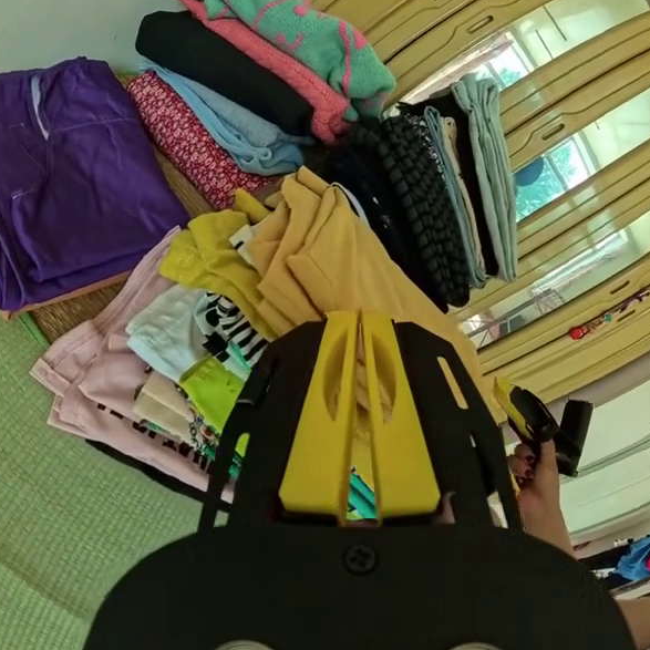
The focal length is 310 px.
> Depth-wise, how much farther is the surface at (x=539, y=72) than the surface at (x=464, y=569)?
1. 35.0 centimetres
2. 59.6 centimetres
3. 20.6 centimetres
2
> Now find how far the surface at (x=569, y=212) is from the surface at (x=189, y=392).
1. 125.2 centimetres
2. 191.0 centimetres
1
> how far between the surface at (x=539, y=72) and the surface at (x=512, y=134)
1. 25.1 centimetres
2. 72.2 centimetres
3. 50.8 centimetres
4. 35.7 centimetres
1
